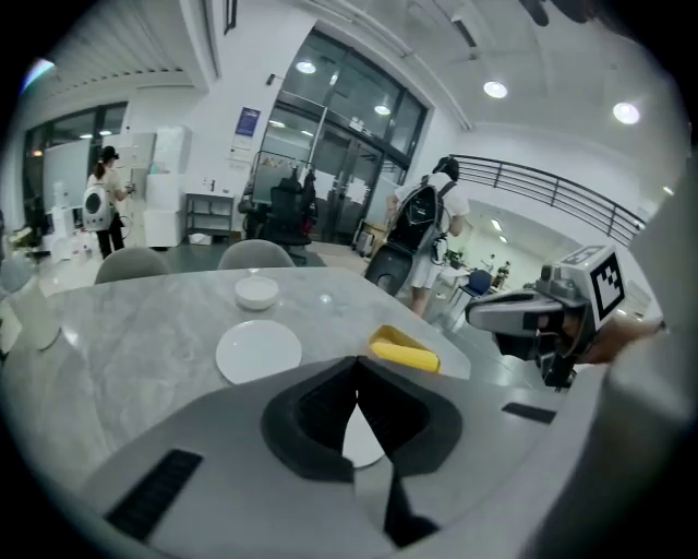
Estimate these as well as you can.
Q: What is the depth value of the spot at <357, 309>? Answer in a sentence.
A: The spot at <357, 309> has a depth from the camera of 50.5 centimeters.
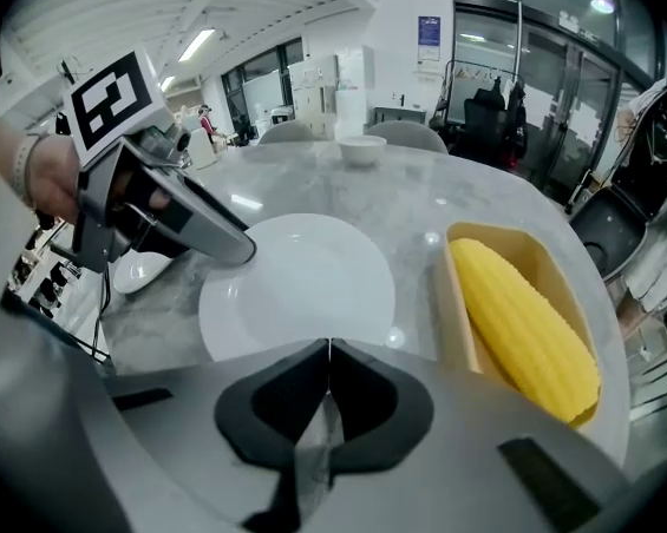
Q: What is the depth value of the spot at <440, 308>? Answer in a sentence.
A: The spot at <440, 308> has a depth from the camera of 12.5 centimeters.
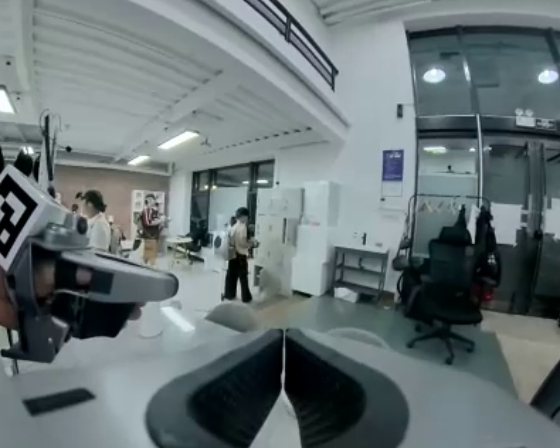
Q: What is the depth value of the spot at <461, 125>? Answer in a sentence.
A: The spot at <461, 125> has a depth from the camera of 235.5 centimeters.
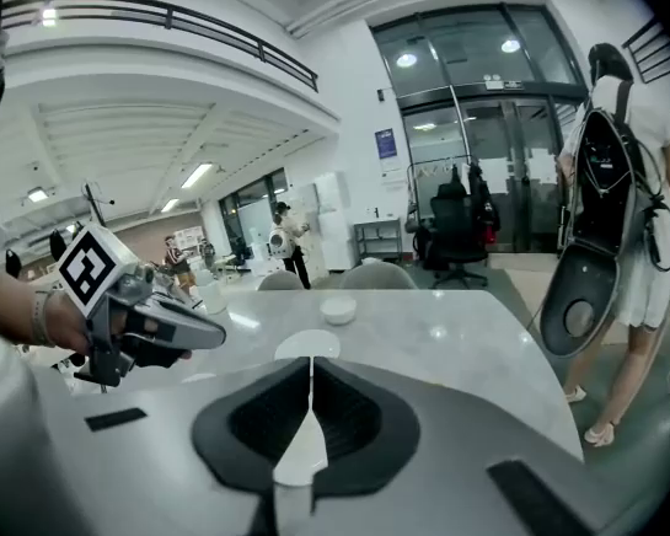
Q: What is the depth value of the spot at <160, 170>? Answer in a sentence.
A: The spot at <160, 170> has a depth from the camera of 226.6 centimeters.
